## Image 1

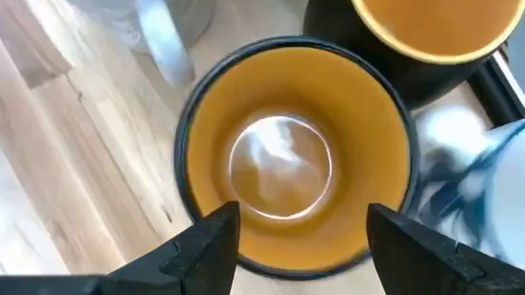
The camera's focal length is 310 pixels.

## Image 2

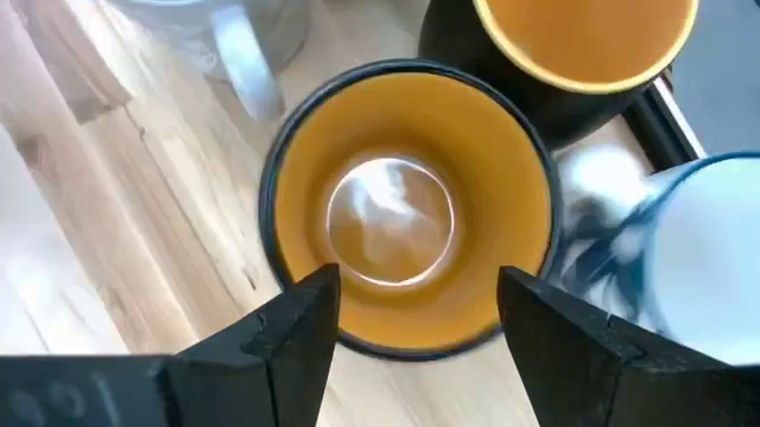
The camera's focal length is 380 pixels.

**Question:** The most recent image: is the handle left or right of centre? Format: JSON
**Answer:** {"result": "left"}

